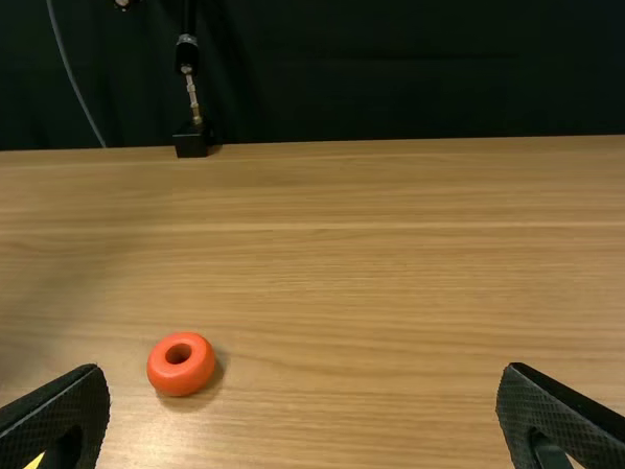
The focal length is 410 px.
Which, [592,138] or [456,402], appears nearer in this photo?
[456,402]

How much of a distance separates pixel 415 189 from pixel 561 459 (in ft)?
1.360

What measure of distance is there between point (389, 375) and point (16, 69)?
80.8cm

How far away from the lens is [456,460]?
0.221m

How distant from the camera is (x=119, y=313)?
32.5cm

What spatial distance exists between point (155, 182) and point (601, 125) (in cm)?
70.0

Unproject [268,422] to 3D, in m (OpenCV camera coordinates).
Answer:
(-0.027, 0.114, 0.242)

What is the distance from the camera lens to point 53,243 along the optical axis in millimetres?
416

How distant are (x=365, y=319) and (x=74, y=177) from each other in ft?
1.535

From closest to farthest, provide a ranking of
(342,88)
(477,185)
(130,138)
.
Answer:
(477,185)
(342,88)
(130,138)

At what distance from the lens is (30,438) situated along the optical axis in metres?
0.068

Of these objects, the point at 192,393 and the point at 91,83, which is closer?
the point at 192,393

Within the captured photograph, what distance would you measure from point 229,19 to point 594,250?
592 millimetres

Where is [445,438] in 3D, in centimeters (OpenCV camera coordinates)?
(7.6, 11.6, 23.1)

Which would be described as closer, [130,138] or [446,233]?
[446,233]

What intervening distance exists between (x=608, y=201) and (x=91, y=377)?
51.0cm

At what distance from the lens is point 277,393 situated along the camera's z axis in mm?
260

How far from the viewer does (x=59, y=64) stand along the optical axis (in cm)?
68.1

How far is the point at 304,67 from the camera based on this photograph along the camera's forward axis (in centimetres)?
67.1

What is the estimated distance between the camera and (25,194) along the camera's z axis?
517 mm

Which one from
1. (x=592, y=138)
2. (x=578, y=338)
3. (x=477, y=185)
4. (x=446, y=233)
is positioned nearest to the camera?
(x=578, y=338)

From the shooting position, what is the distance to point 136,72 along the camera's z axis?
677 millimetres

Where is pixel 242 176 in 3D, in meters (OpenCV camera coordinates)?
(-0.091, -0.076, 0.529)
